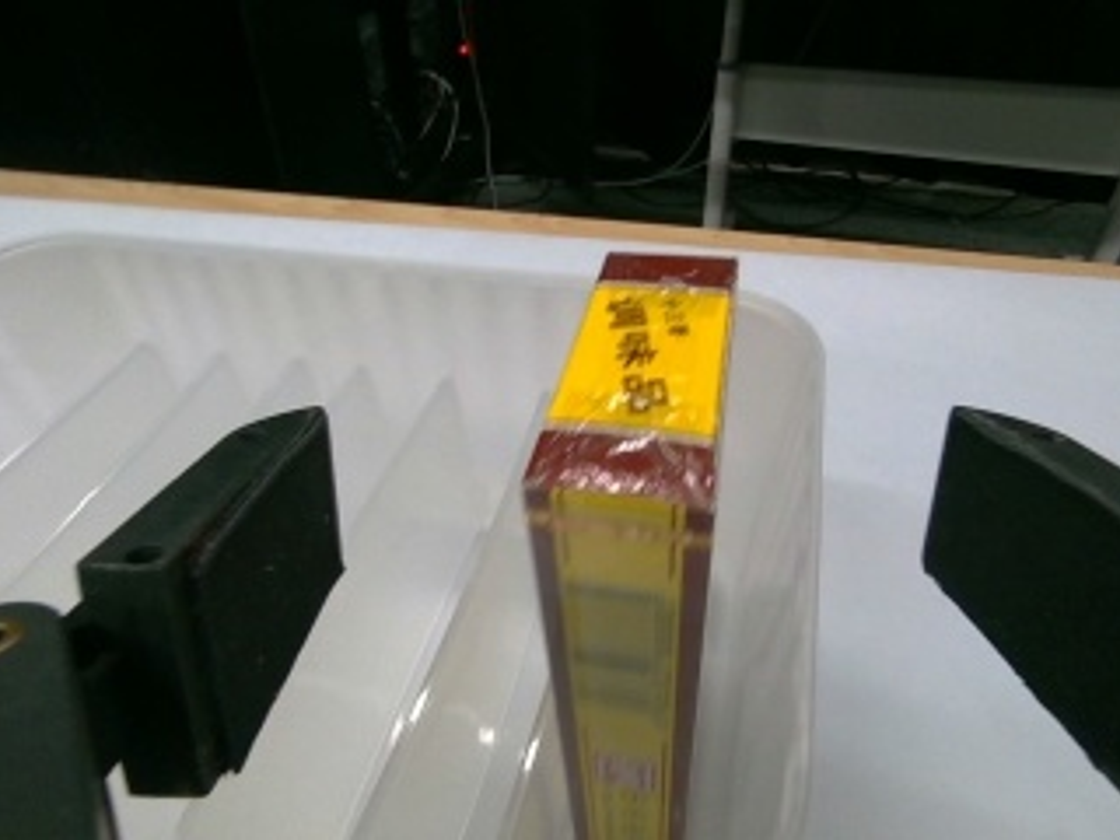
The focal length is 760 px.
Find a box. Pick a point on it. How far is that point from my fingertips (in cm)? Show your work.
Where the fingertips would meet: pixel (625, 464), depth ≈ 11.2 cm
Box: pixel (621, 470), depth ≈ 9.1 cm
Forward = object depth − fingertip depth = 9.1 − 11.2 = -2.1 cm
Right of the fingertips ≈ -0.2 cm
Down from the fingertips ≈ 0.0 cm
Straight-line distance = √(forward² + right² + down²) = √((-2.1)² + (-0.2)² + 0.0²) = 2.1 cm
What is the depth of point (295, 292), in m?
0.217
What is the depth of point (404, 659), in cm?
21.3
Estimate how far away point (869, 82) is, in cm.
148.6
